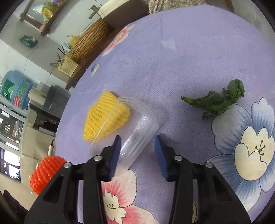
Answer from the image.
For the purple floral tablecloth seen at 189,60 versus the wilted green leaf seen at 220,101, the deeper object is the purple floral tablecloth.
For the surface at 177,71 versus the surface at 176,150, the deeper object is the surface at 177,71.
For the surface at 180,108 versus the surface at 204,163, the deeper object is the surface at 180,108.
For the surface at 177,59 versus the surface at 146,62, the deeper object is the surface at 146,62.
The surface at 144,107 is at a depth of 14cm.
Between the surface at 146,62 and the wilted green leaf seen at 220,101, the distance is 14cm.
